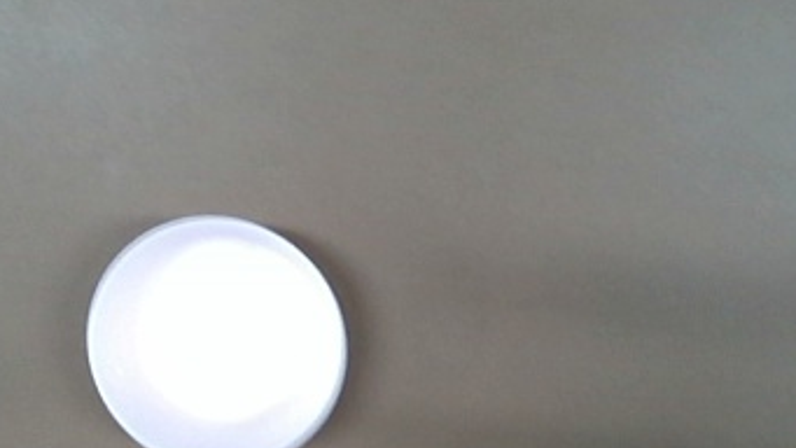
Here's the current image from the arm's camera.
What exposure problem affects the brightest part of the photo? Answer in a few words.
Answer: Overexposed, washed-out white
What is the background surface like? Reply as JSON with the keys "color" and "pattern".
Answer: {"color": "brownish-grey", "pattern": "plain"}
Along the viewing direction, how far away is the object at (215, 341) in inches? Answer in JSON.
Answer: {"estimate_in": 17.8}
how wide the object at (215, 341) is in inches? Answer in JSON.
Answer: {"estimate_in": 4.9}
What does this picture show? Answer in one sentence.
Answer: A round white dish-like object, partly cut off by the bottom edge of the photo, is on a plain brownish-grey surface.
